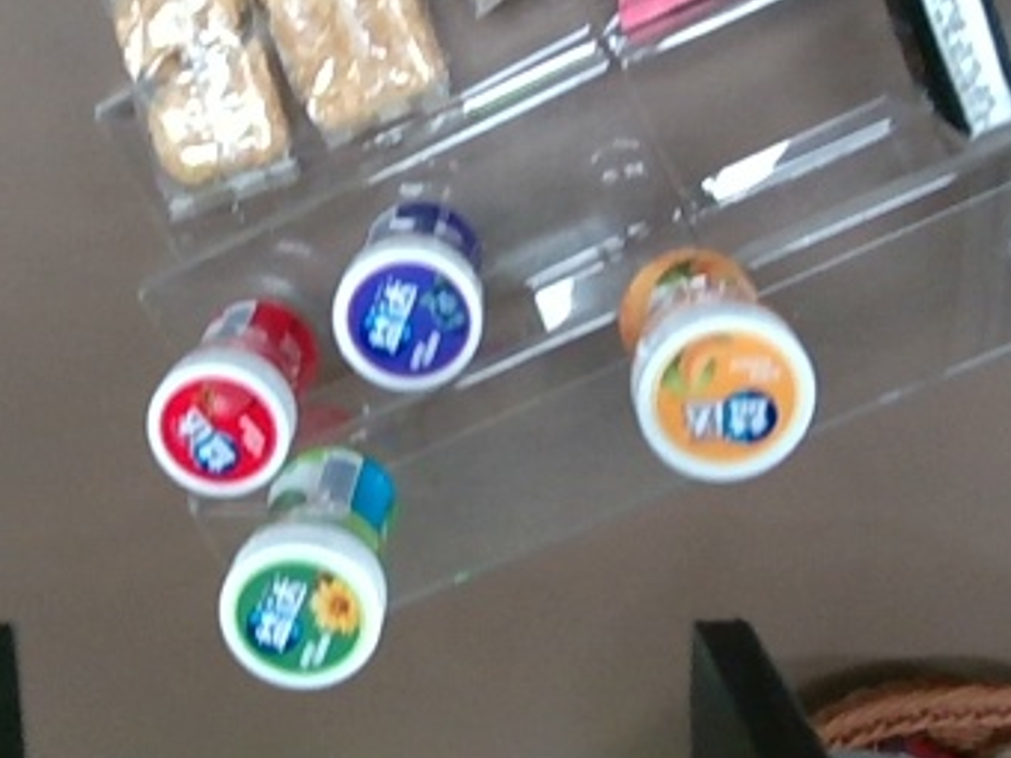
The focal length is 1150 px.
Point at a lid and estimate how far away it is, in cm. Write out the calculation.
Position in the image: (301, 595)
Endpoints: (303, 521), (303, 688)
Size in the image = 688 − 521 = 167 px
Physical size ≈ 5.8 cm
Depth = focal length × physical size / size in the image = 1150 × 5.8 / 167 = 39.9 cm
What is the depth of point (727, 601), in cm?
62.4
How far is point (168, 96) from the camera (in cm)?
52.7
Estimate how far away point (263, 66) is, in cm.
52.6
